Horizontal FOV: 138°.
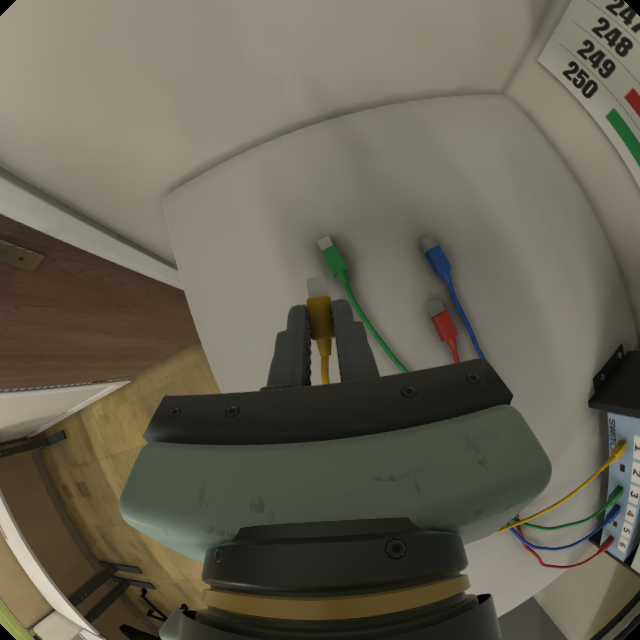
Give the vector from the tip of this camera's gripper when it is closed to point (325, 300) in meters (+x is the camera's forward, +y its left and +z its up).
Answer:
(-0.005, -0.003, 0.009)

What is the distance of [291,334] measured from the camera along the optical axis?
0.128m

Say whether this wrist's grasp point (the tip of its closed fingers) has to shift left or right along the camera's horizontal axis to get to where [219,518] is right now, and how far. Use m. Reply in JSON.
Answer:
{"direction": "left", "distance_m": 0.021}

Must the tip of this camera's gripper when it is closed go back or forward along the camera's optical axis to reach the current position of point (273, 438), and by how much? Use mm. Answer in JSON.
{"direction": "back", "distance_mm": 102}

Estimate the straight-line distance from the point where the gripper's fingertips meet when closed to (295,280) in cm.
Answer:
9.3

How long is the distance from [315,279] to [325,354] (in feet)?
0.152

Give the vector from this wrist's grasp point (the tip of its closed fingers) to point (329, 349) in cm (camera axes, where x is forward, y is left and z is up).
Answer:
(-0.4, -0.5, -2.0)

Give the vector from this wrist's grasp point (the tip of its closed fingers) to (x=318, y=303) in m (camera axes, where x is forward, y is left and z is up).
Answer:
(-0.005, 0.001, 0.008)

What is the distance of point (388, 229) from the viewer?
0.808 ft

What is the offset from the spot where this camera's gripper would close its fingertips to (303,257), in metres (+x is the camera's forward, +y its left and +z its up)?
(0.084, 0.016, 0.057)

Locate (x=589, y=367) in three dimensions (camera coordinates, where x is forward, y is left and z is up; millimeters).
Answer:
(213, -349, -62)

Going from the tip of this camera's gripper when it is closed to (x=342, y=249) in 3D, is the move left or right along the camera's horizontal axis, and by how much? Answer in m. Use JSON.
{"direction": "right", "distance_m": 0.021}

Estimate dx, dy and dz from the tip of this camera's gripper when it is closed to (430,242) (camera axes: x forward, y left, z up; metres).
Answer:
(0.068, -0.105, 0.072)

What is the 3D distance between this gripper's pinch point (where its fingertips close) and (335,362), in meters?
0.084

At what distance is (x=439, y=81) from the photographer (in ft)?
0.820

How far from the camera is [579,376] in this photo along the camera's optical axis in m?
0.214

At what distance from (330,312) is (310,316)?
1.2 centimetres

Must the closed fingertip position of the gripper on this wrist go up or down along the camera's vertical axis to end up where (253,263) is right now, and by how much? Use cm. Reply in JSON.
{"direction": "up", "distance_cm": 5.3}

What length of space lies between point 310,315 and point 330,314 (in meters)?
0.012

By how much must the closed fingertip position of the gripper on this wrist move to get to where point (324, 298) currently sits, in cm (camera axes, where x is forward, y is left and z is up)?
(-0.5, -0.2, 1.1)
